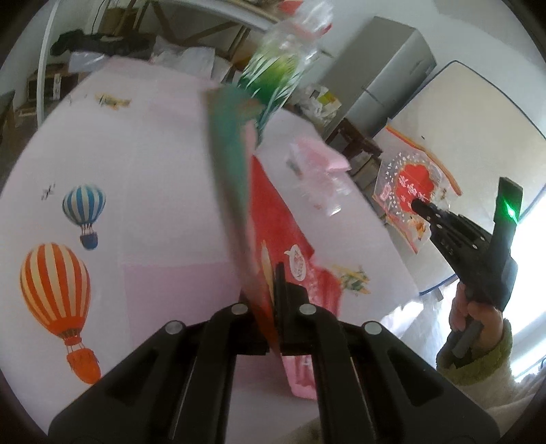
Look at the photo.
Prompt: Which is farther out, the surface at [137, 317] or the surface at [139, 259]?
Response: The surface at [139, 259].

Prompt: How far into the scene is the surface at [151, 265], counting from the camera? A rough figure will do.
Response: 127 mm.

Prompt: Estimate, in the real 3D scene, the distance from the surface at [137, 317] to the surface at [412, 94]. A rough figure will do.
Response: 2387 mm.

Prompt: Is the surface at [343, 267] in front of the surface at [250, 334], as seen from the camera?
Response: No.

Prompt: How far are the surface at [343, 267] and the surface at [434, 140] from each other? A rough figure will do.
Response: 1783 mm.

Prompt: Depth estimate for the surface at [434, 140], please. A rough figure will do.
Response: 1289 mm.

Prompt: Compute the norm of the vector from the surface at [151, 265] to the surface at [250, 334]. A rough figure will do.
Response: 97 mm.

